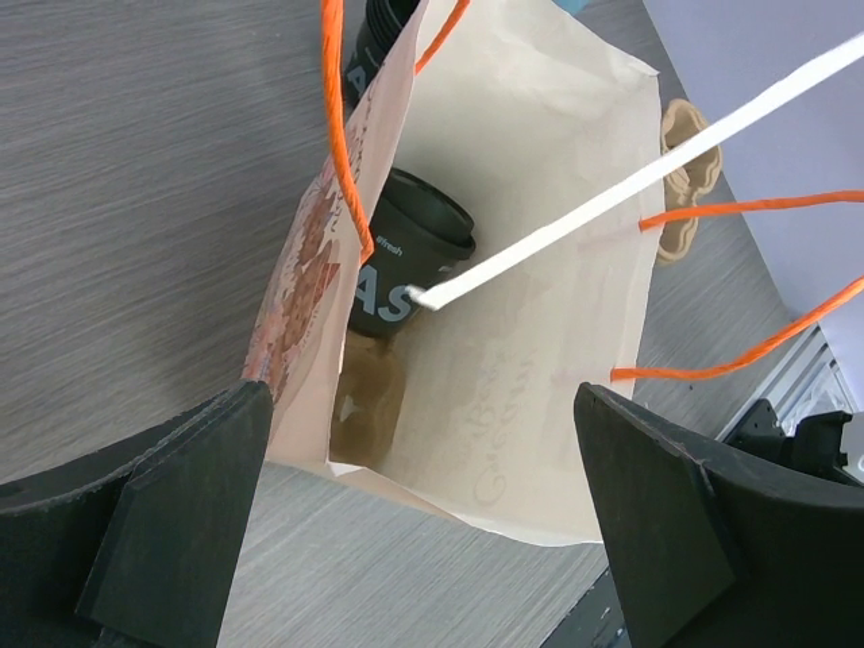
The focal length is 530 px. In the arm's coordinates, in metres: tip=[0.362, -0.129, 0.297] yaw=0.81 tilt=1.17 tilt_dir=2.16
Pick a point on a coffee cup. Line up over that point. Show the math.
Coffee cup: at (407, 250)
Spot straight below the gripper: (250, 431)
Gap right in the picture ≈ 0.065 m
Gap up in the picture ≈ 0.109 m
Picture right, in the arm's axes = (cos(yaw), sin(yaw)) = (cos(0.81), sin(0.81)) = (0.689, 0.724)
Picture up, in the arm's axes = (-sin(yaw), cos(yaw)) = (-0.724, 0.689)
Move = gap right × picture right + gap up × picture up = 0.065 × (0.689, 0.724) + 0.109 × (-0.724, 0.689) = (-0.034, 0.122) m
New position = tip + move = (0.362, -0.129) + (-0.034, 0.122) = (0.328, -0.007) m
Distance to move = √((-0.034)² + 0.122²) = 0.127 m
Lined up before the move (within 0.02 m)? 0.127 ≥ 0.02, so no
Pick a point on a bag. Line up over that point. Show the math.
Bag: at (540, 176)
Spot straight below the gripper: (250, 431)
Gap right in the picture ≈ 0.122 m
Gap up in the picture ≈ 0.144 m
Picture right, in the arm's axes = (cos(yaw), sin(yaw)) = (cos(0.81), sin(0.81)) = (0.689, 0.724)
Picture up, in the arm's axes = (-sin(yaw), cos(yaw)) = (-0.724, 0.689)
Move = gap right × picture right + gap up × picture up = 0.122 × (0.689, 0.724) + 0.144 × (-0.724, 0.689) = (-0.020, 0.188) m
New position = tip + move = (0.362, -0.129) + (-0.020, 0.188) = (0.342, 0.059) m
Distance to move = √((-0.020)² + 0.188²) = 0.189 m
Lined up before the move (within 0.02 m)? 0.189 ≥ 0.02, so no
